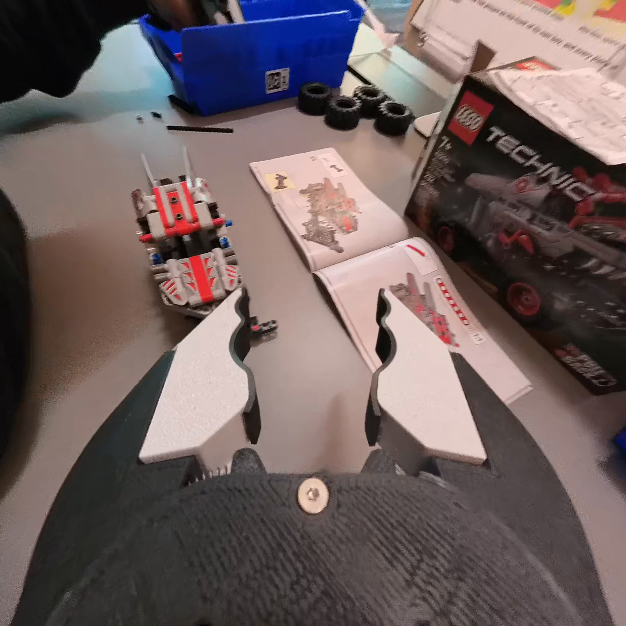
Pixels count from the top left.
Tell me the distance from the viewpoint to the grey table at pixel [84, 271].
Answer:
Maybe 26.2 centimeters.
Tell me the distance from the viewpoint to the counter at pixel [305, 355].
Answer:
Maybe 23.6 centimeters.
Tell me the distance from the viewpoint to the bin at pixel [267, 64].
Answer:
Maybe 38.8 centimeters.
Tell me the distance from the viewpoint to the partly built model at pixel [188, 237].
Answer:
Maybe 19.5 centimeters.
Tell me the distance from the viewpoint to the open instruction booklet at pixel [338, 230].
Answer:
Maybe 29.4 centimeters.
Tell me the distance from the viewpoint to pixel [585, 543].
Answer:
Maybe 4.7 centimeters.
